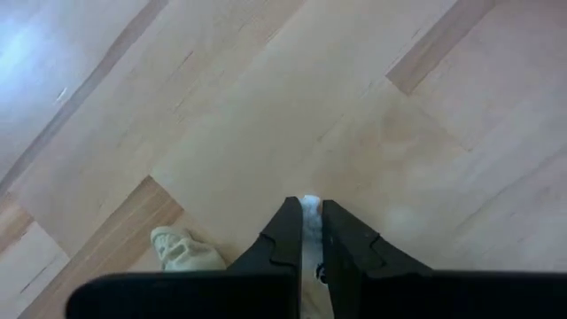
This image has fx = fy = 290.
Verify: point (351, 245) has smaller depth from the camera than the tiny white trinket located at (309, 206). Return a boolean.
true

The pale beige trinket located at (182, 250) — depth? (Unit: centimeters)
around 11.2 cm

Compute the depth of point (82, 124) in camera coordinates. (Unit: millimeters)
around 125 mm

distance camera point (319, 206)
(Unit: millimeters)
around 99 mm

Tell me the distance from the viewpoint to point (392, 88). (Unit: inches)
around 4.4 in

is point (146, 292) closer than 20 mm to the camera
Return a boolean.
false

